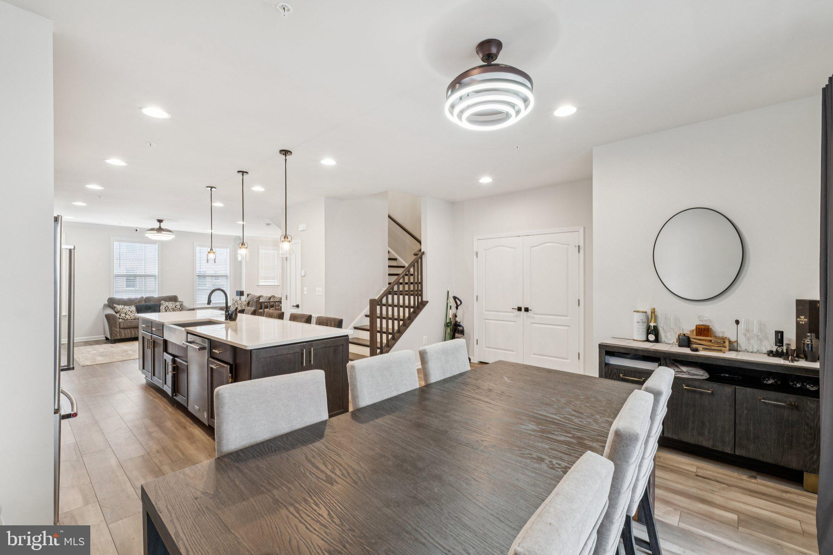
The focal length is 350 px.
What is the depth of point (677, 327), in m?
3.030
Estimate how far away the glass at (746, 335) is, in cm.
272.1
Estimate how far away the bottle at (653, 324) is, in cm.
317.6
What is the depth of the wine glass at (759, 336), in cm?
267.7
